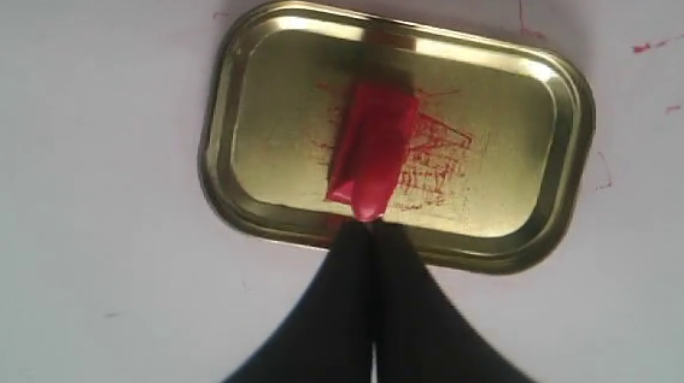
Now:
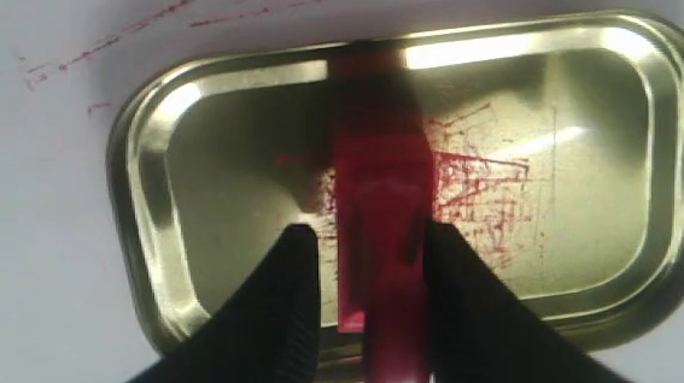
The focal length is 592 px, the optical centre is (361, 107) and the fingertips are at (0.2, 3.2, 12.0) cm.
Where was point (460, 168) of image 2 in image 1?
[429, 126]
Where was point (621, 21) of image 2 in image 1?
[549, 61]
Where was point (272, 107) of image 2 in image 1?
[325, 49]
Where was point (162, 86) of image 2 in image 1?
[266, 13]
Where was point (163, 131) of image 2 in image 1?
[254, 42]
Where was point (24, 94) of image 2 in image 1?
out of view
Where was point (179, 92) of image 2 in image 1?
[274, 20]
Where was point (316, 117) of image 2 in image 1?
[350, 65]
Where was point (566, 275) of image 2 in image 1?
[476, 223]
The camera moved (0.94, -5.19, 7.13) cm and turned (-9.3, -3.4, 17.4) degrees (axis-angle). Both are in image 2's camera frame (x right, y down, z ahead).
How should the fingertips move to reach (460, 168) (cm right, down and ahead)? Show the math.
Same point in image 1: (429, 126)
Lens distortion: small
Without the rotation = (429, 126) rotated by (9.3, 3.4, -17.4) degrees = (453, 4)
Shift in y = 4 - 168 = -164 px
Pixels from centre = 4 - 107 = -103 px
Depth = (focal length × move down - pixels from centre × move ahead) / shift = (592 × (-5.19) - (-103) × 7.13) / (-164) = (-3072.48 - (-734.39)) / (-164) = -2338.09 / (-164) = 14.3 cm
Right of the camera = (x - centre x) × depth / focal length = (460 - 361) × 14.3 / 592 = 2.4 cm
Down from the camera = (y - centre y) × depth / focal length = (168 - 107) × 14.3 / 592 = 1.5 cm
From the fingertips = (right, down, depth) - fingertips = (2.4, 1.5, 14.3) - (0.2, 3.2, 12.0) = (2.2, -1.7, 2.3) cm
Is that point where the fingertips would close? no
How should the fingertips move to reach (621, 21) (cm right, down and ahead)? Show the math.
Same point in image 1: (549, 61)
Lens distortion: small
Without the rotation = (549, 61) rotated by (9.3, 3.4, -17.4) degrees = (556, -102)
Shift in y = -102 - 21 = -123 px
Pixels from centre = -102 - 107 = -209 px
Depth = (focal length × move down - pixels from centre × move ahead) / shift = (592 × (-5.19) - (-209) × 7.13) / (-123) = (-3072.48 - (-1490.17)) / (-123) = -1582.31 / (-123) = 12.9 cm
Right of the camera = (x - centre x) × depth / focal length = (621 - 361) × 12.9 / 592 = 5.7 cm
Down from the camera = (y - centre y) × depth / focal length = (21 - 107) × 12.9 / 592 = -1.9 cm
From the fingertips = (right, down, depth) - fingertips = (5.7, -1.9, 12.9) - (0.2, 3.2, 12.0) = (5.5, -5.1, 0.9) cm
Is that point where the fingertips would close? no
